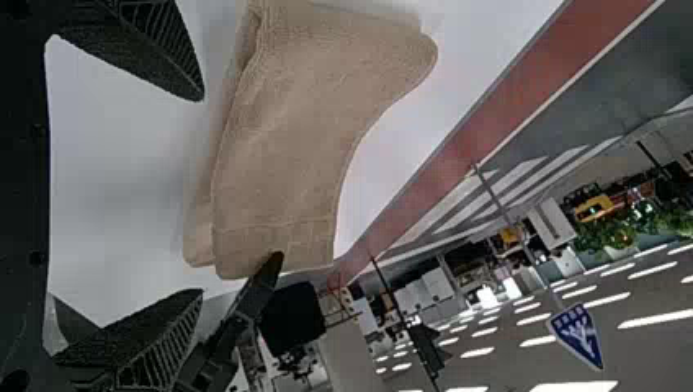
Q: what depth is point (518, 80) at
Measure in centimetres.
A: 237.2 cm
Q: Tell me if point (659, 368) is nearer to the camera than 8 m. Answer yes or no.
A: yes
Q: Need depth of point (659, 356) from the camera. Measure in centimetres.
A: 439.9 cm
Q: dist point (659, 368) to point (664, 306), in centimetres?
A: 259.7 cm
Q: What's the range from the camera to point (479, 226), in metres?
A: 7.549 m
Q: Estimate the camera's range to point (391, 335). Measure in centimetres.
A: 1023.1 cm
